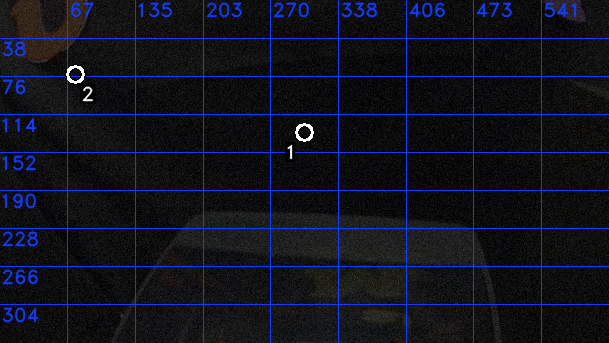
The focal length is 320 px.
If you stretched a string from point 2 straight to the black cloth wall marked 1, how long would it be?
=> 57.0 centimetres
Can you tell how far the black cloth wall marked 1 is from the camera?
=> 59.8 centimetres
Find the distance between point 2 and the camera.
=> 55.7 centimetres
